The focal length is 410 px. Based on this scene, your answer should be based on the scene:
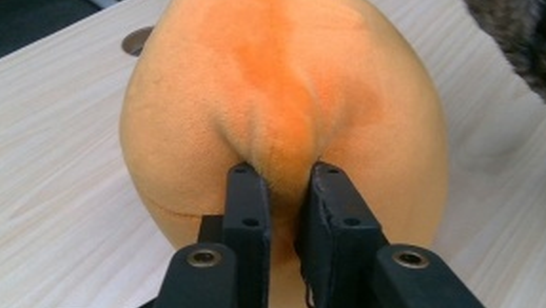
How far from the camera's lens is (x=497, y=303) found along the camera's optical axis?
18.8 cm

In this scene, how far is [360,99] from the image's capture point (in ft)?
0.35

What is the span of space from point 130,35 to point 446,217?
29.6cm

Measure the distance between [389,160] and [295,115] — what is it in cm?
3.4

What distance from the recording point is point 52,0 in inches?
73.88

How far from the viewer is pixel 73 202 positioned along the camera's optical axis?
231mm

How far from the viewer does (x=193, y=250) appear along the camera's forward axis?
7.1cm

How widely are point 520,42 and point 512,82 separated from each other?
15.4cm

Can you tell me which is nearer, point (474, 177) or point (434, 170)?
point (434, 170)

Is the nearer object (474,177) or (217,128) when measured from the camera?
(217,128)

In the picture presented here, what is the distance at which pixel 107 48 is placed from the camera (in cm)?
34.8

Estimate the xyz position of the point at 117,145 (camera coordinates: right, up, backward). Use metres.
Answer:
(-0.102, 0.005, -0.264)

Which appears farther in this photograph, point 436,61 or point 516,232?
point 436,61

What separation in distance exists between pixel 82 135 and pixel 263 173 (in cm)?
21.4

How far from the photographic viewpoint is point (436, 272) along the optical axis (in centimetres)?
6.7

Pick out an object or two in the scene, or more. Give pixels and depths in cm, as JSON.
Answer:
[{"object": "orange pear-shaped plush toy", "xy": [282, 71], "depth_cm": 9.9}]

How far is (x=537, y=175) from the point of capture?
24.2 centimetres

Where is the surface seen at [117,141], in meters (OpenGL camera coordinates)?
(-0.103, 0.008, -0.266)
